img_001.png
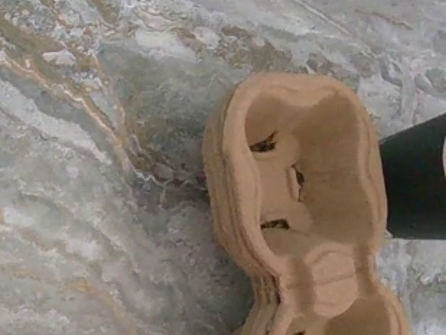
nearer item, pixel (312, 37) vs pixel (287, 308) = pixel (287, 308)
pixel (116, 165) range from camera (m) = 0.299
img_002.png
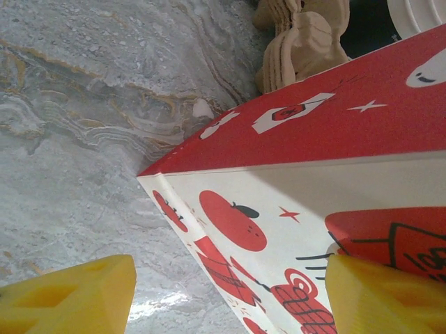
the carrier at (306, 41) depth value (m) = 0.244
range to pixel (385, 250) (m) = 0.076
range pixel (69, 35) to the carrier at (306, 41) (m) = 0.192
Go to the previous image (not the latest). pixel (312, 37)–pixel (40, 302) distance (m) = 0.253
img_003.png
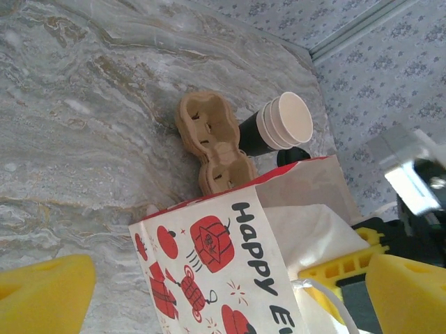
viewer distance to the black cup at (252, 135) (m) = 0.473
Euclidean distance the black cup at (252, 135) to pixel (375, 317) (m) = 0.343
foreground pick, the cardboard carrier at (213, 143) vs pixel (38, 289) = pixel (38, 289)
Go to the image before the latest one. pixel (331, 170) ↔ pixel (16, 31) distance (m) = 0.210
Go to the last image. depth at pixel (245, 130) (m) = 0.489
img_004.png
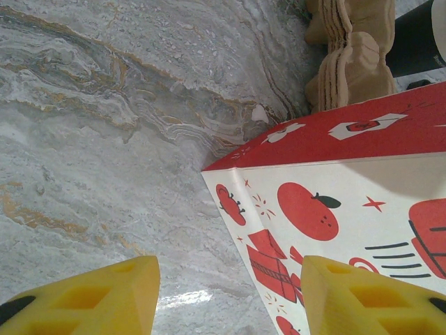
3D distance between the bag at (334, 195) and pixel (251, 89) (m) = 0.170
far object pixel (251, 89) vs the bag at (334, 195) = pixel (251, 89)
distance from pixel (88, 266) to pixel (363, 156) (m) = 0.185
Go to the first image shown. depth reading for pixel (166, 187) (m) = 0.314
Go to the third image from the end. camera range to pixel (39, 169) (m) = 0.176
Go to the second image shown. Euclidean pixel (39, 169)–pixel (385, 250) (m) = 0.195
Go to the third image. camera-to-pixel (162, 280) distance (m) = 0.324
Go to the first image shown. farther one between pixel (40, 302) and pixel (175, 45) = pixel (175, 45)
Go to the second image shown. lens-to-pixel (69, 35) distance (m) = 0.190
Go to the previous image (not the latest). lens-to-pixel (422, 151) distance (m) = 0.130
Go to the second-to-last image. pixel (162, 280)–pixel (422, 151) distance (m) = 0.295
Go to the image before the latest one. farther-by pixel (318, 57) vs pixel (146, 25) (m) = 0.405
